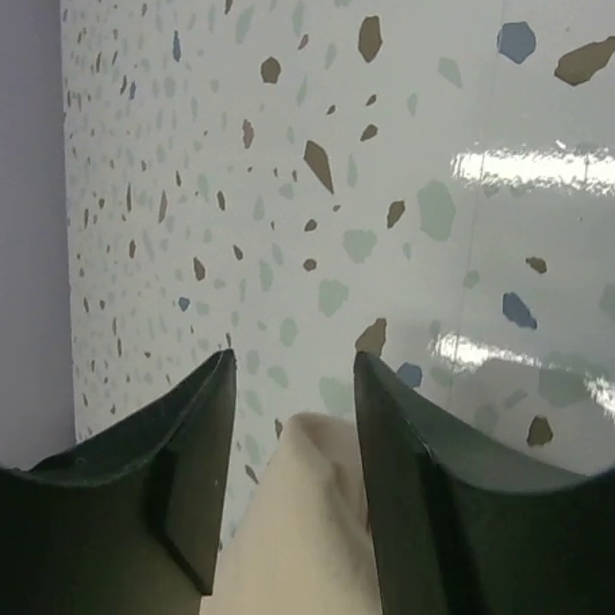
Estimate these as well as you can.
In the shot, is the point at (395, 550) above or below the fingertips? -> below
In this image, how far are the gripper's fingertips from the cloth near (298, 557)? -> 76 millimeters
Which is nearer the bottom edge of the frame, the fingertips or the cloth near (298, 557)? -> the cloth near (298, 557)
